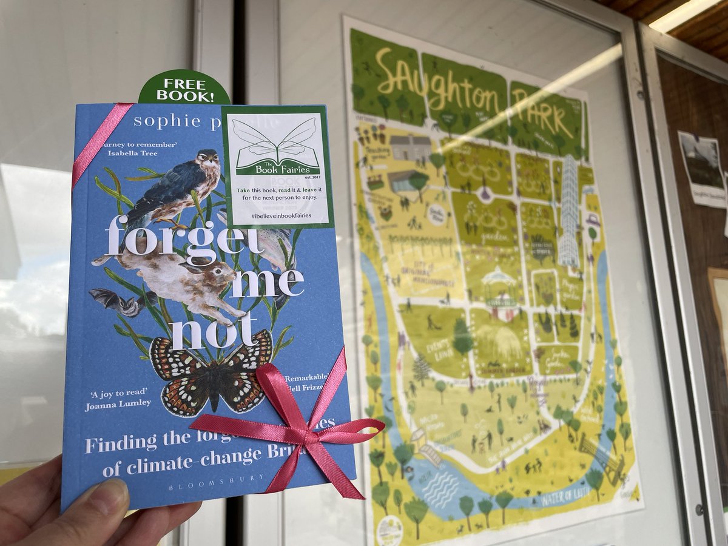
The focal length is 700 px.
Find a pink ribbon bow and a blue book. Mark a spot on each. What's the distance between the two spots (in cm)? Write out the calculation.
Pink ribbon bow: at (298, 428), depth ≈ 33.3 cm
Blue book: at (199, 296), depth ≈ 34.1 cm
Gap across the image ≈ 8.0 cm
Depth gap = 34.1 - 33.3 = 0.8 cm
Straight-line distance = √(gap across the image² + depth gap²) = √(8.0² + 0.8²) = 8.0 cm
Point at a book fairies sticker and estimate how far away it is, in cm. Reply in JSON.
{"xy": [277, 166], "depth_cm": 36.0}
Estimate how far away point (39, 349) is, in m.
0.441
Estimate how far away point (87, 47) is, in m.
0.487
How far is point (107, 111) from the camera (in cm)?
34.9
